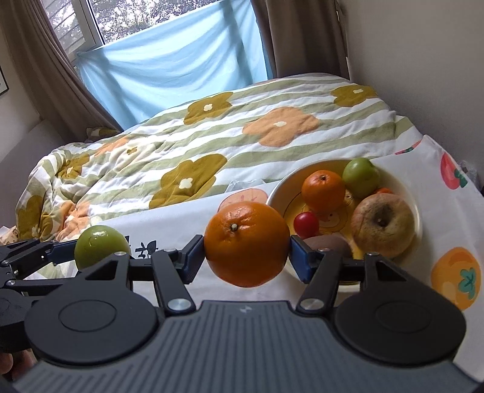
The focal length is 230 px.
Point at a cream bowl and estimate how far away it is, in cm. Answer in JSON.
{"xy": [278, 190], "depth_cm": 30.3}
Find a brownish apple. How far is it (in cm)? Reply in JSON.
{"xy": [382, 223], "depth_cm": 19.1}
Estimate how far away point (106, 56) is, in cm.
116.6
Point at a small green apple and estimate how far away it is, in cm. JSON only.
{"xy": [361, 177], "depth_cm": 26.1}
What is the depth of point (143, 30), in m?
1.119
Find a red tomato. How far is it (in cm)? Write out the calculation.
Position in the image: (305, 224)
Opposite edges: (293, 228), (318, 221)
Span in the image = sqrt((318 - 293)^2 + (228 - 221)^2) = 26 px
True span: about 3.1 cm
Distance = focal length * true span / span in the image = 230 * 3.1 / 26 = 27.4 cm
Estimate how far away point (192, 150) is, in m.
0.870
